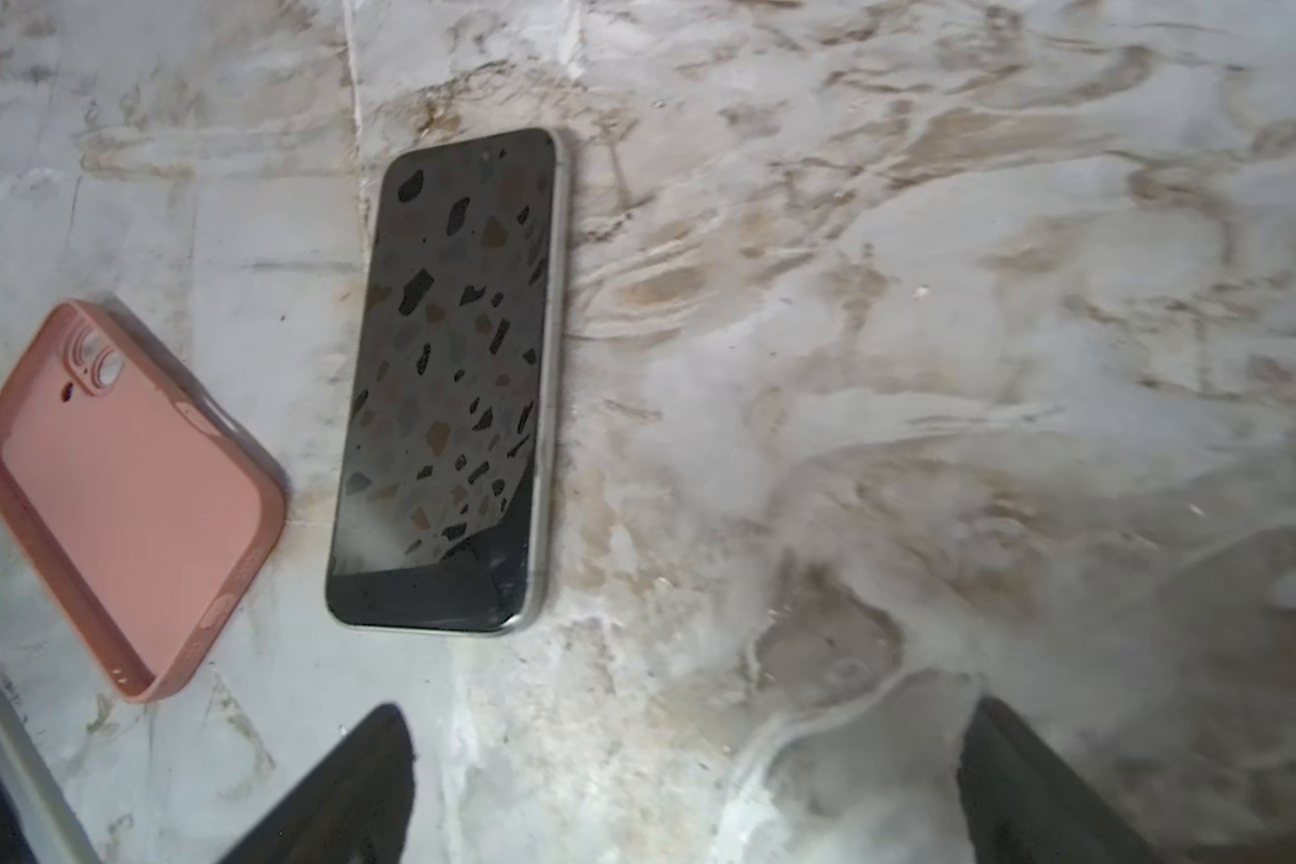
How much length does the bare phone at column 450, row 386 have, in cm? Just the number.

14.4

Which object lies further away from the lens, the pink phone case at column 126, row 488 or the bare phone at column 450, row 386?

pink phone case

